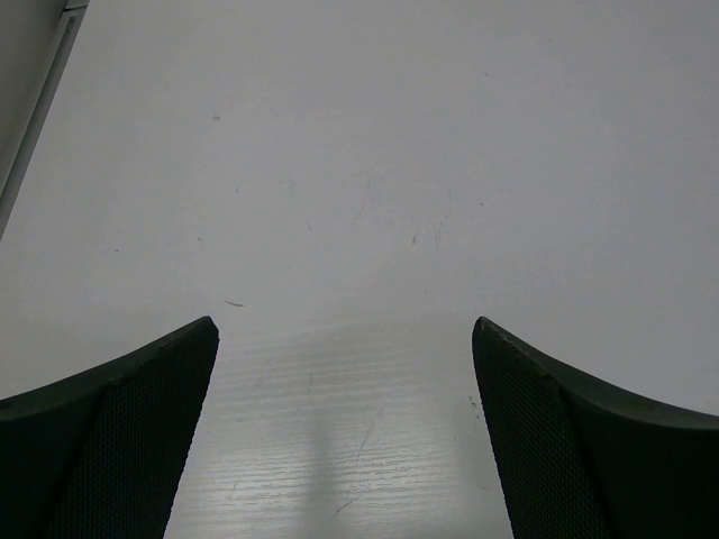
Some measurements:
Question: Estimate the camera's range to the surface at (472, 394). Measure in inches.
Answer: Somewhere near 8.6 in.

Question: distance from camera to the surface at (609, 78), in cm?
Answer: Estimated at 31.5 cm.

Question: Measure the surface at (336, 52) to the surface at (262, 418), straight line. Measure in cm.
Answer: Just about 29.9 cm.

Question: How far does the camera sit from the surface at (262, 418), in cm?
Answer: I'd estimate 22.7 cm.

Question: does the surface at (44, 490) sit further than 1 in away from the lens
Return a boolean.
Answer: True

